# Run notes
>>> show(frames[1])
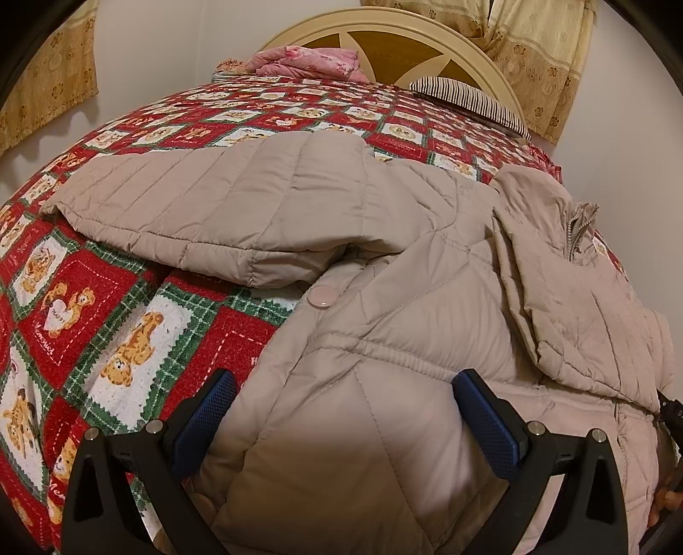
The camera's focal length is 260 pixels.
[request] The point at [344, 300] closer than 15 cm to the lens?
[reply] Yes
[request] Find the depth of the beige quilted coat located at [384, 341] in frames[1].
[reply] Around 9.7 cm
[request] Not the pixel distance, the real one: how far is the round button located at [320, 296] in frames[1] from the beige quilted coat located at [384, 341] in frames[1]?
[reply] Around 3.6 cm
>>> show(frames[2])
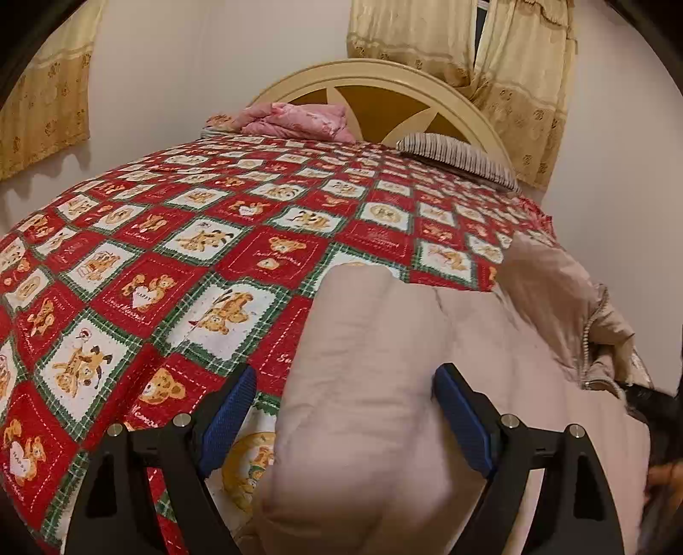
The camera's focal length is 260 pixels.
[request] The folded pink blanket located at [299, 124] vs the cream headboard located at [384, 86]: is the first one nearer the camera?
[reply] Yes
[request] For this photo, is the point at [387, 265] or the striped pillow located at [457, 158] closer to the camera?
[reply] The point at [387, 265]
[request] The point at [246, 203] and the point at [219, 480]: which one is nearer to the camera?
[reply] The point at [219, 480]
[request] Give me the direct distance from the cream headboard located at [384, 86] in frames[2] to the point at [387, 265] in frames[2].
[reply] Around 145.5 cm
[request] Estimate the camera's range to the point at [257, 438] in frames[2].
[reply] Around 12.5 cm
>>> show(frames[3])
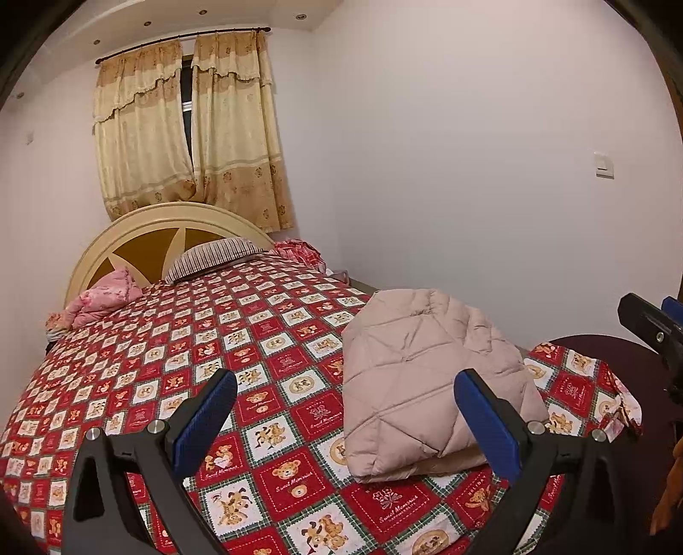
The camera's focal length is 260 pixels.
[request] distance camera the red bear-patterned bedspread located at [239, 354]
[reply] Around 63.9 cm
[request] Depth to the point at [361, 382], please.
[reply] Around 34.2 cm
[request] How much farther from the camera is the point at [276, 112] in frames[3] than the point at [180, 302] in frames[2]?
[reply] 154.7 cm
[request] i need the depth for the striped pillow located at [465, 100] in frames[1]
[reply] Around 90.4 cm
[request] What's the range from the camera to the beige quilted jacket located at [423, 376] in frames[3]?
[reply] Around 30.1 cm
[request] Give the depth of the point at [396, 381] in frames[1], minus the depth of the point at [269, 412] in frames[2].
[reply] -5.4 cm
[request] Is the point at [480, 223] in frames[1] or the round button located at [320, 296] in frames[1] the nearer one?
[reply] The round button located at [320, 296] in frames[1]
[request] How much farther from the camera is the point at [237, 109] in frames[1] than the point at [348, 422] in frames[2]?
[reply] 29.1 cm
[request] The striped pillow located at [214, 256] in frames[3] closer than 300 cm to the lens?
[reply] Yes
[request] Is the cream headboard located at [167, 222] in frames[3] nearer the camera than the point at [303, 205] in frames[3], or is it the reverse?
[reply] The cream headboard located at [167, 222] in frames[3]
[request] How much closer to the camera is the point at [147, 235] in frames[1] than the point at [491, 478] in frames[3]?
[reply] 9.9 cm
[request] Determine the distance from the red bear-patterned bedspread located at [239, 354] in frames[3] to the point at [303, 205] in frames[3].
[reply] Around 173.2 cm
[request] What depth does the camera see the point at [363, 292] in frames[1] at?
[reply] Around 10.8 cm
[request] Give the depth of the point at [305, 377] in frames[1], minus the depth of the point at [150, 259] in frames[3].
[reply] -143.9 cm
